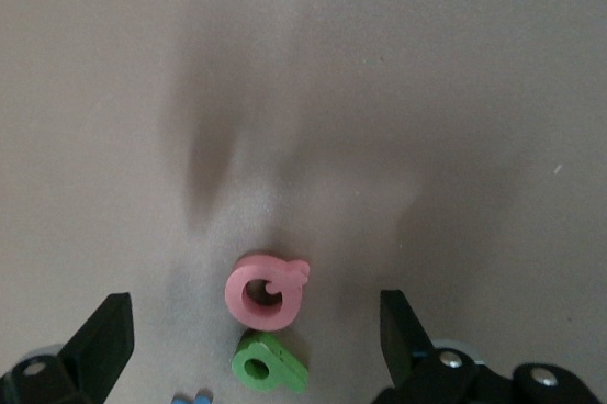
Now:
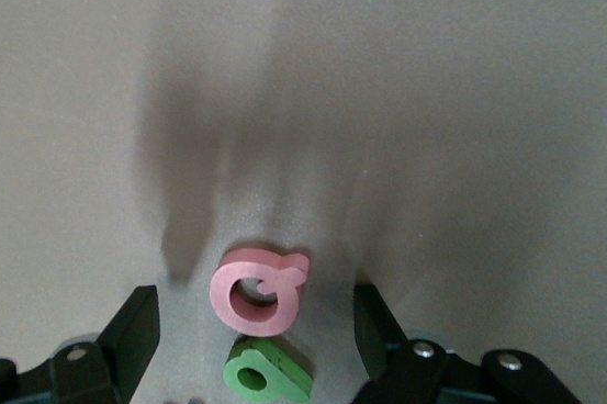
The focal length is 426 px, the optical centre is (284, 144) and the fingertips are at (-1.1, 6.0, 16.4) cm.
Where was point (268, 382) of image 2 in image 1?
[270, 372]
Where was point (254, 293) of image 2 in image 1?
[263, 292]
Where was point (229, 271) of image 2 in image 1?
[243, 273]
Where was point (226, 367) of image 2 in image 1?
[234, 358]
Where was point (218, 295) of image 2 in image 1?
[232, 294]
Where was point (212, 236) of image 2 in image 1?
[229, 243]
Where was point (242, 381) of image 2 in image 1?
[247, 371]
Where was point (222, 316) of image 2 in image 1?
[234, 313]
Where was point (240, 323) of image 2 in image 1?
[250, 319]
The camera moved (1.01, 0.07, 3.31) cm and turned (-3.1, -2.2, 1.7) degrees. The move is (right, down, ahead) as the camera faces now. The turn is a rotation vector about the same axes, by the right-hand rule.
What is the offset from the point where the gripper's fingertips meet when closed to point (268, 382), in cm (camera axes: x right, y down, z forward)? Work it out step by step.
Match in image 1: (270, 372)
Lens distortion: small
Corrected for the turn = (270, 372) rotated by (3.1, 2.2, -1.7) degrees = (293, 343)
Parallax in y = 343 − 382 = -39 px
Pixels from centre = 343 − 144 = 199 px
Depth = (focal length × move down − pixels from centre × move ahead) ÷ parallax = (426 × 0.07 − 199 × 3.31) ÷ (-39) = (29.82 − 658.69) ÷ (-39) = -628.87 ÷ (-39) = 16.1 cm
Right of the camera = (x − centre x) × depth ÷ focal length = (268 − 284) × 16.1 ÷ 426 = -0.6 cm
Down from the camera = (y − centre y) × depth ÷ focal length = (382 − 144) × 16.1 ÷ 426 = 9.0 cm
From the fingertips = (right, down, depth) − fingertips = (-0.6, 9.0, 16.1) − (-1.1, 6.0, 16.4) = (0.5, 3.0, -0.3) cm
Between the fingers? no
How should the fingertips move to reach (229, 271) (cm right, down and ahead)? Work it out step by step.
Match in image 1: (243, 273)
Lens distortion: small
Corrected for the turn = (243, 273) rotated by (3.1, 2.2, -1.7) degrees = (263, 249)
Parallax in x = 263 − 229 = 34 px
Pixels from centre = 263 − 284 = -21 px
Depth = (focal length × move right − pixels from centre × move ahead) ÷ parallax = (426 × 1.01 − (-21) × 3.31) ÷ 34 = (430.26 − (-69.51)) ÷ 34 = 499.77 ÷ 34 = 14.7 cm
Right of the camera = (x − centre x) × depth ÷ focal length = (229 − 284) × 14.7 ÷ 426 = -1.9 cm
Down from the camera = (y − centre y) × depth ÷ focal length = (271 − 144) × 14.7 ÷ 426 = 4.4 cm
From the fingertips = (right, down, depth) − fingertips = (-1.9, 4.4, 14.7) − (-1.1, 6.0, 16.4) = (-0.8, -1.6, -1.7) cm
Between the fingers? maybe
